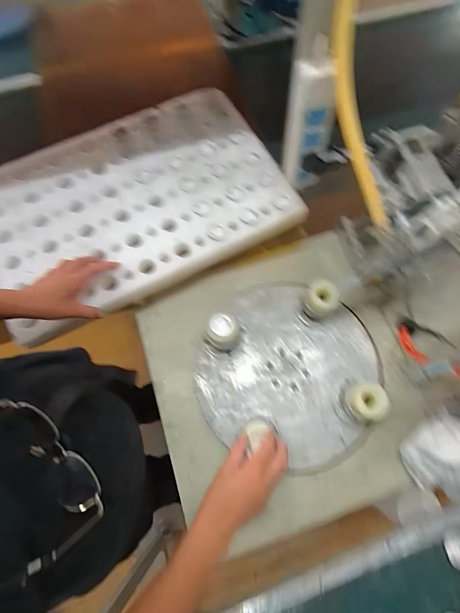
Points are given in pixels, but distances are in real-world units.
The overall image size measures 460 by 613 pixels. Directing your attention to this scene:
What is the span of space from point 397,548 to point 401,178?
0.56 meters

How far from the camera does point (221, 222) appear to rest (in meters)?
0.59

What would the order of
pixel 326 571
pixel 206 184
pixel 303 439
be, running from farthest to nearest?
pixel 206 184
pixel 303 439
pixel 326 571

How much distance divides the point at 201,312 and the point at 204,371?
0.11 meters

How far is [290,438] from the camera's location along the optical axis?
0.56 m

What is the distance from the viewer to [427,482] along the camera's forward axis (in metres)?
0.49

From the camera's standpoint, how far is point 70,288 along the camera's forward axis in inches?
20.56

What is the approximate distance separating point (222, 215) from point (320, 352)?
1.063 ft

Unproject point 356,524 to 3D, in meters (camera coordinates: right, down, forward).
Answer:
(0.199, 0.343, 0.488)

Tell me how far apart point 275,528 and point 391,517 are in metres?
0.18

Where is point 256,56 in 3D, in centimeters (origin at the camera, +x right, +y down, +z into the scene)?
(7.2, -66.5, 84.4)

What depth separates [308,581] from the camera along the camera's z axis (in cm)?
44.6

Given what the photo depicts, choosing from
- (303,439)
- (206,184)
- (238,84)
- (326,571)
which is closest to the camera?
(326,571)

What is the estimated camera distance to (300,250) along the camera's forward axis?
0.67 m

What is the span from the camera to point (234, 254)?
0.63 metres

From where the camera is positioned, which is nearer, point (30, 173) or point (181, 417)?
point (181, 417)

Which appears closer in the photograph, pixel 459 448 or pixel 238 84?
pixel 459 448

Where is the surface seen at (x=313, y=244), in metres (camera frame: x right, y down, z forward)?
(0.181, -0.133, 0.672)

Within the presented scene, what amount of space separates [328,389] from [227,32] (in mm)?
944

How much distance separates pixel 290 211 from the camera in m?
0.58

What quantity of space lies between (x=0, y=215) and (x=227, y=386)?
1.777 feet

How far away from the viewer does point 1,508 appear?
0.24 metres

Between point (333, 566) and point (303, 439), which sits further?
point (303, 439)
